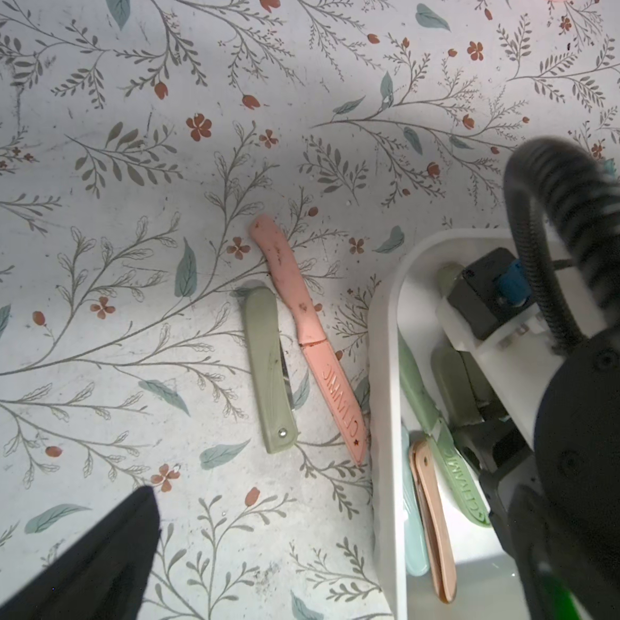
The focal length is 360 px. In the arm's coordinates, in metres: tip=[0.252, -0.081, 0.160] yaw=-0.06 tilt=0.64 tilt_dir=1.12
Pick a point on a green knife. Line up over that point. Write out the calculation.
Green knife: at (461, 483)
Where the gripper would land: (272, 411)
Gap right in the image ≈ 0.135 m
Gap up in the image ≈ -0.054 m
Image right, in the arm's axes = (cos(yaw), sin(yaw)) = (cos(-0.06), sin(-0.06)) = (0.998, -0.060)
Image up, in the arm's axes = (-sin(yaw), cos(yaw)) = (0.060, 0.998)
Move = gap right · image right + gap up · image up = 0.135 · (0.998, -0.060) + (-0.054) · (0.060, 0.998) = (0.131, -0.062) m
Target = tip + move = (0.252, -0.081) + (0.131, -0.062) = (0.383, -0.143) m
Length of the move = √(0.131² + (-0.062)²) = 0.145 m
Lined up already (within 0.02 m)? 0.145 ≥ 0.02, so no
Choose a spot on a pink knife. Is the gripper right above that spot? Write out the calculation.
Pink knife: at (266, 233)
Where the gripper would land: (272, 411)
Gap right in the image ≈ -0.005 m
Gap up in the image ≈ 0.108 m
Image right, in the arm's axes = (cos(yaw), sin(yaw)) = (cos(-0.06), sin(-0.06)) = (0.998, -0.060)
Image up, in the arm's axes = (-sin(yaw), cos(yaw)) = (0.060, 0.998)
Move = gap right · image right + gap up · image up = -0.005 · (0.998, -0.060) + 0.108 · (0.060, 0.998) = (0.001, 0.108) m
Target = tip + move = (0.252, -0.081) + (0.001, 0.108) = (0.253, 0.027) m
Length of the move = √(0.001² + 0.108²) = 0.108 m
Lined up (within 0.02 m)? 0.108 ≥ 0.02, so no
